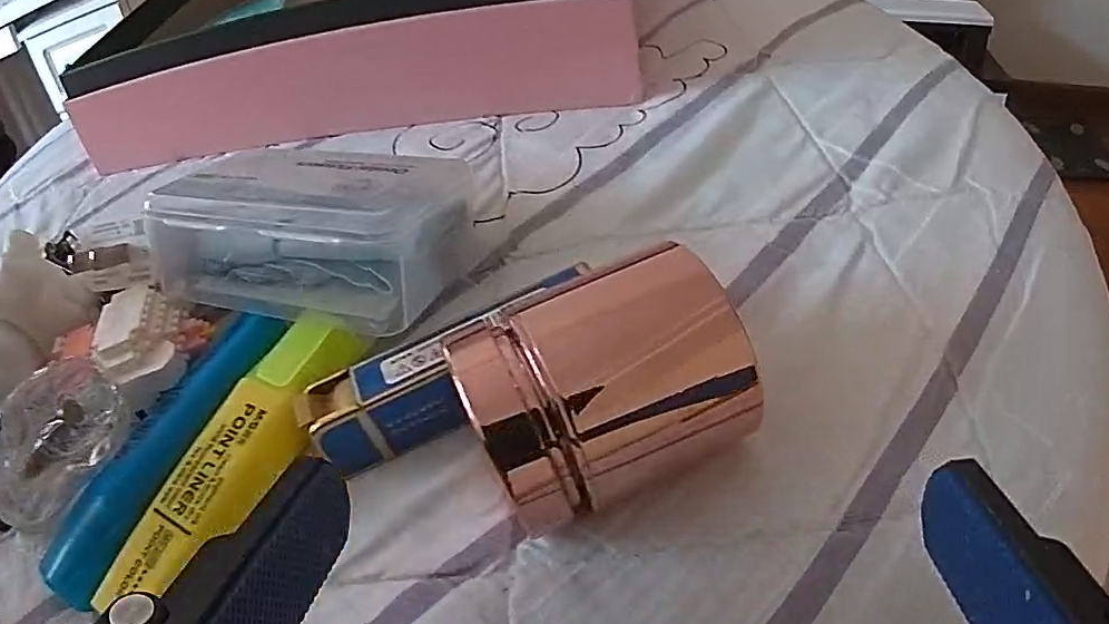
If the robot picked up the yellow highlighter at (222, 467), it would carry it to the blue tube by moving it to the right in the frame.
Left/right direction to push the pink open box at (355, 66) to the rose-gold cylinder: right.
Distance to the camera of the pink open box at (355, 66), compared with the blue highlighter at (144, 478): farther.
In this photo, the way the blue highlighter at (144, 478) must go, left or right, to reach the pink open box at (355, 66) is right.
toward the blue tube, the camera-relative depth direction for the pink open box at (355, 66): closer
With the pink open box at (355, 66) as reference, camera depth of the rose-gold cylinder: closer.
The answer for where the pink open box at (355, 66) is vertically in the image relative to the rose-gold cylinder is up.
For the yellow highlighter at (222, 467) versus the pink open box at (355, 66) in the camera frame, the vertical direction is down.
